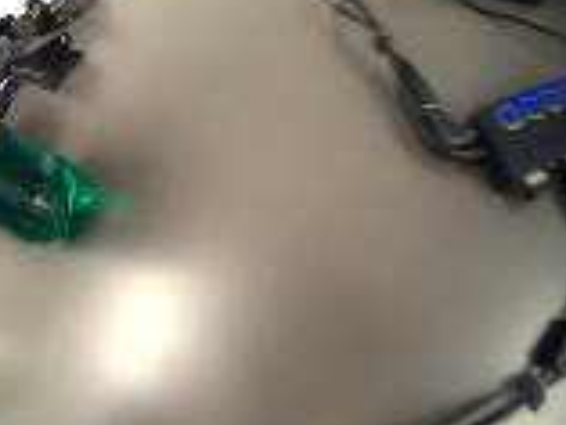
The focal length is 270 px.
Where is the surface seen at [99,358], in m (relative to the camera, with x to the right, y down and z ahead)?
(-0.097, 0.087, 0.119)

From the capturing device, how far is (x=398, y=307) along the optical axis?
105 mm

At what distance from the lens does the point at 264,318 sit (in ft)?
0.39

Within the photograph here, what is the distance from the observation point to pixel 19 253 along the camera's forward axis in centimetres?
14.5

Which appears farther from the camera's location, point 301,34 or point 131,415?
point 301,34

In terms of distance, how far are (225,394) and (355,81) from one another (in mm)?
169

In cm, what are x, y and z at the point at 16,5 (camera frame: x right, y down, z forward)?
(-38.3, -32.9, 20.4)

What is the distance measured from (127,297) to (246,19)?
209 mm

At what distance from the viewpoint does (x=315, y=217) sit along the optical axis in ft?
0.41

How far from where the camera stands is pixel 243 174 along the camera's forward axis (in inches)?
5.53

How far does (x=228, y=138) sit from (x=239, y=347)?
4.26 inches

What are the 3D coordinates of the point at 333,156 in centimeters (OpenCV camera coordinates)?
(2.5, -2.6, 13.1)

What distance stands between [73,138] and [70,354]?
168mm

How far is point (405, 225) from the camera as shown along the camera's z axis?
0.374 ft

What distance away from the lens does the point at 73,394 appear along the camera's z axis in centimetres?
11.3

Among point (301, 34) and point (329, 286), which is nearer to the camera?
point (329, 286)

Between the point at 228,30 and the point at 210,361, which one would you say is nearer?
the point at 210,361

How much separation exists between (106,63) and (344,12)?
207 mm

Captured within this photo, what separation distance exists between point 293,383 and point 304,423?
0.060ft

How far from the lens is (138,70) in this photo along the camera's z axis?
0.18m

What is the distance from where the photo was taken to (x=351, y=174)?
0.416 ft
